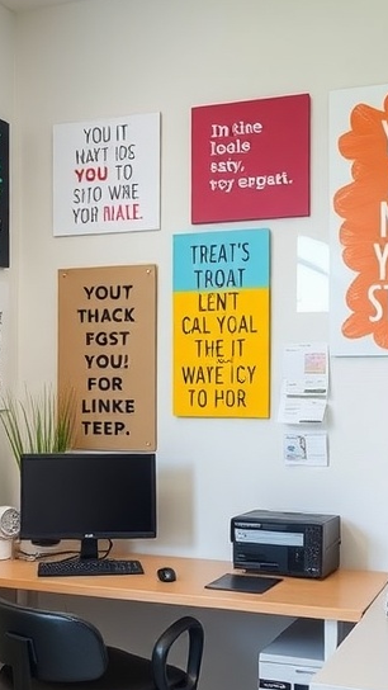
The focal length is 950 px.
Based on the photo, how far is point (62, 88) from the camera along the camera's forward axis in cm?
373

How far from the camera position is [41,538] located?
324 cm

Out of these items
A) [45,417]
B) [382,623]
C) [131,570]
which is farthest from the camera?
[45,417]

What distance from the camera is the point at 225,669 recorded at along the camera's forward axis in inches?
134

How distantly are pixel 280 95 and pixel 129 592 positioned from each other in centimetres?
178

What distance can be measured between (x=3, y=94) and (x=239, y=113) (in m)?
0.95

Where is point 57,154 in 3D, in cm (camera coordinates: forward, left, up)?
(371, 53, 74)

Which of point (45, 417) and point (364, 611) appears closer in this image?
point (364, 611)

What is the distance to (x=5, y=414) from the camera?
3.67 meters

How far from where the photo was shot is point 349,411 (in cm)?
326

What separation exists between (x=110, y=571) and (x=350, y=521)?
0.83 meters

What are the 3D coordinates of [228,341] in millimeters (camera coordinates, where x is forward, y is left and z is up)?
(3425, -123, 10)

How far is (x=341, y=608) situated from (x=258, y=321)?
1.12 m

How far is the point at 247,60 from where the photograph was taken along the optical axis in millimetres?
3458

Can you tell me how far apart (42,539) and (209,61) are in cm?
182

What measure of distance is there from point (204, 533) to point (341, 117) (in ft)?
5.03

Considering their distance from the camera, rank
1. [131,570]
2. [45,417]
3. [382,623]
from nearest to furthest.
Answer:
[382,623] < [131,570] < [45,417]

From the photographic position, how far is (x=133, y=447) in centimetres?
354

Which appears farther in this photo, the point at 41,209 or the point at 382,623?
the point at 41,209

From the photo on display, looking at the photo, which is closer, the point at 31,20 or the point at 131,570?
the point at 131,570

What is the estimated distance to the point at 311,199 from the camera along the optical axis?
3342mm

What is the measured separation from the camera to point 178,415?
3.49 m

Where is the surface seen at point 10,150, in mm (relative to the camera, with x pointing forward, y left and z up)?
(3758, 727, 770)
